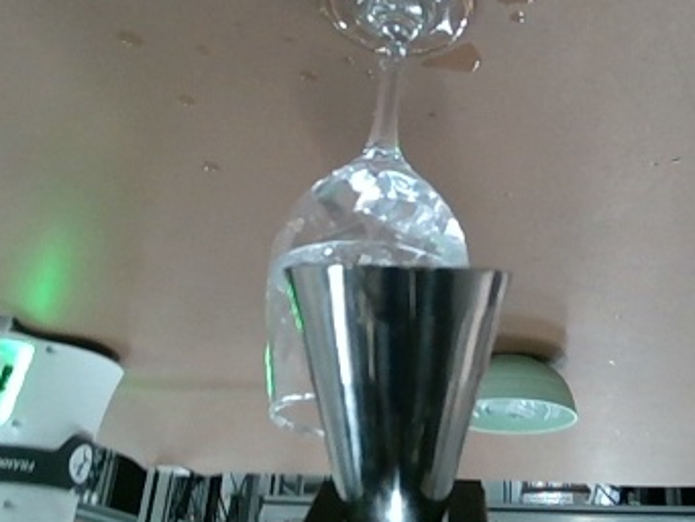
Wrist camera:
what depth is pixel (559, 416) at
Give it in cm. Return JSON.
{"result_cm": 79.1}
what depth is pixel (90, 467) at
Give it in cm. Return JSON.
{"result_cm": 86.6}
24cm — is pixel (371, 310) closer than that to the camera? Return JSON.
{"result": true}
